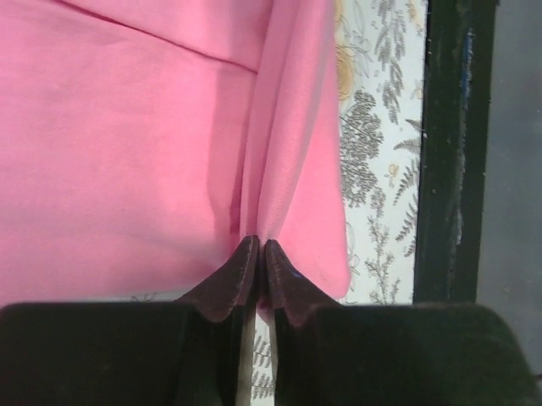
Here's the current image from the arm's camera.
- If I'm looking through this camera, how far away is the spot at pixel (427, 373) in millimeters? Return JSON.
- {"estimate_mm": 30}
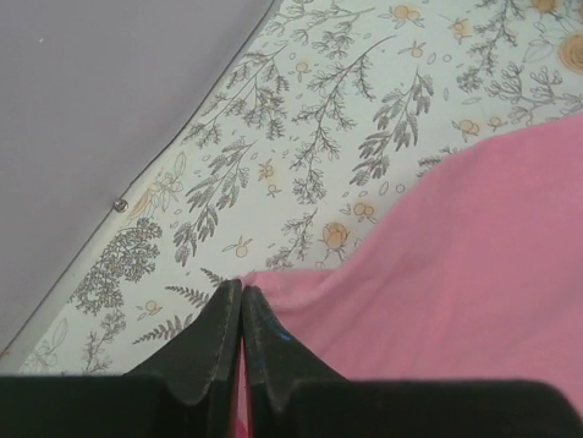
- If I'm looking through this camera, how far away is the spot at pixel (29, 357) in millimeters? Return JSON.
- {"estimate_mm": 314}
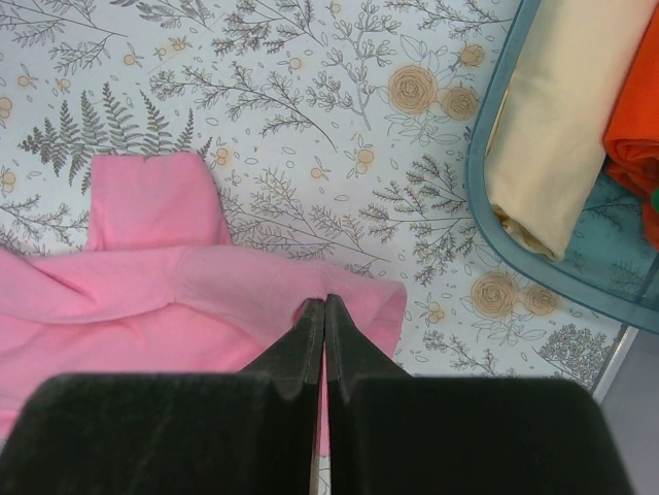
- If I'm looking through this camera, how far away is the spot at pixel (463, 60) in millimeters? Return JSON.
- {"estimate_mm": 326}
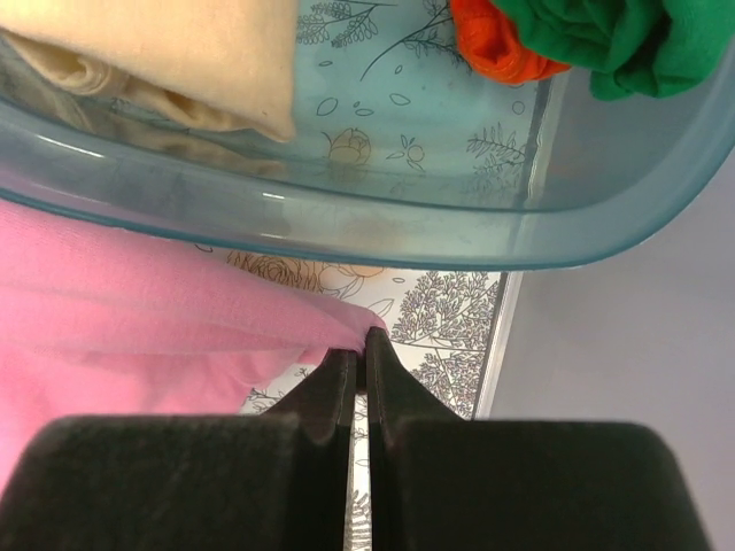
- If I'm looking through this camera, how far away is the spot at pixel (84, 59) in millimeters? Return JSON.
- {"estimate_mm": 107}
